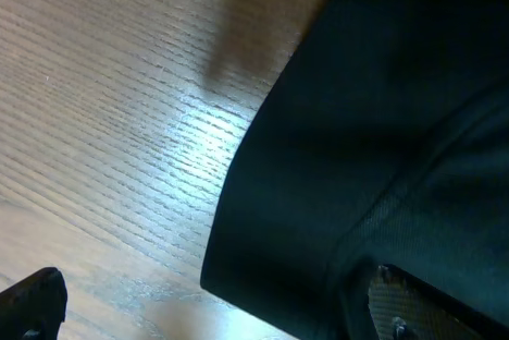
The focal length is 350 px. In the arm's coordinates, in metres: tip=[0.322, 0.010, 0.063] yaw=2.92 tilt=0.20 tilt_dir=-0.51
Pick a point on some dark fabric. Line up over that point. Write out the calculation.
Dark fabric: pixel (397, 166)
Spot straight below the gripper: (247, 171)
Error right in the picture ≈ 0.062 m
Error up in the picture ≈ 0.010 m
Picture right, in the arm's axes = (cos(yaw), sin(yaw)) = (cos(2.92), sin(2.92)) = (-0.976, 0.220)
Picture up, in the arm's axes = (-sin(yaw), cos(yaw)) = (-0.220, -0.976)
Move = error right · picture right + error up · picture up = 0.062 · (-0.976, 0.220) + 0.010 · (-0.220, -0.976) = (-0.063, 0.004) m
New position = tip + move = (0.322, 0.010) + (-0.063, 0.004) = (0.259, 0.014) m
Length of the move = √((-0.063)² + 0.004²) = 0.063 m
Lined up to begin with (within 0.02 m)? 0.063 ≥ 0.02, so no
